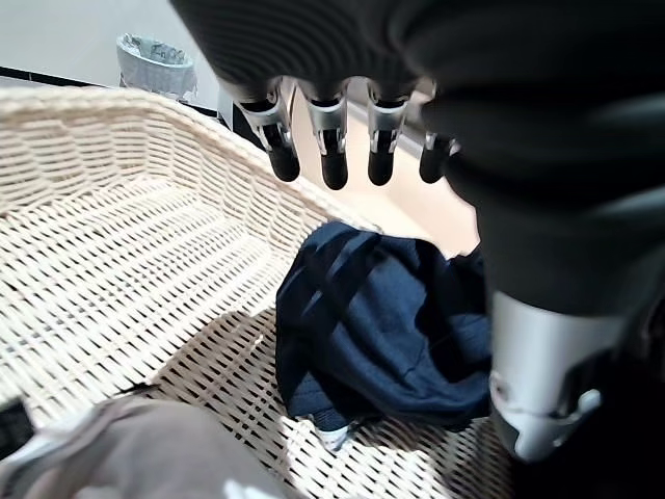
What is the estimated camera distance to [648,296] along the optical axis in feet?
0.198

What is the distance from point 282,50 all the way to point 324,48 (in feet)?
0.033

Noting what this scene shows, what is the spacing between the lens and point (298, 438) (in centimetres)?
20.3

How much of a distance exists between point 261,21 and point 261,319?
21.6 centimetres

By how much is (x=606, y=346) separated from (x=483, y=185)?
0.041 metres

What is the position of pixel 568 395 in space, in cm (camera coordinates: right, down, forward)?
(5.1, 2.9, 7.4)

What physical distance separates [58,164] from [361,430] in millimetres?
287

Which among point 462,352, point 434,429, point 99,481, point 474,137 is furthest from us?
point 434,429

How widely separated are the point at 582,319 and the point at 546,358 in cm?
1.2

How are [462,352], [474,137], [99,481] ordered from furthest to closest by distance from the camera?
[462,352] > [99,481] > [474,137]

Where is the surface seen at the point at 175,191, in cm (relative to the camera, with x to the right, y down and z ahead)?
(-15.8, -7.2, 31.3)

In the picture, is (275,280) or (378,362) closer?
(378,362)

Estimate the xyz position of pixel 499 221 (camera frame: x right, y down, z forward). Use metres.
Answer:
(0.029, -0.008, 0.060)

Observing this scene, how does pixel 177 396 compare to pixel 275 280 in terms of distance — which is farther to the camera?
pixel 275 280

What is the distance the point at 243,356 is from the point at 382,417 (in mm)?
107

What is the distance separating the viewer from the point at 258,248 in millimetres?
314

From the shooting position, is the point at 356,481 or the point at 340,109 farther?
the point at 356,481

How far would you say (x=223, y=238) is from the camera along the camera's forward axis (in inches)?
11.91

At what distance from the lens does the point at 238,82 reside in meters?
0.089

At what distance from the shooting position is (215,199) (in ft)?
1.048

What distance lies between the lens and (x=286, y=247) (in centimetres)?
31.8

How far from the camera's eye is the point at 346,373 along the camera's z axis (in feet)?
0.624

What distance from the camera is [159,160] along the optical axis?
0.302 m
